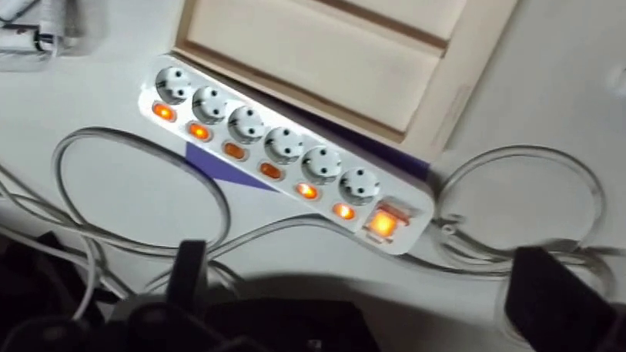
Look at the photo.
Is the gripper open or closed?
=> The gripper is open, with its dark fingers spread apart.
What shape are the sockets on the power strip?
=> The sockets are round.
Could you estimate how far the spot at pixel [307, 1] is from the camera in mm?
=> 540 millimeters
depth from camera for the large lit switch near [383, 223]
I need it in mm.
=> 566 millimeters
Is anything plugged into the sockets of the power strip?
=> No, all empty
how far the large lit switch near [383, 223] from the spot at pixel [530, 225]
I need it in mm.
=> 146 millimeters
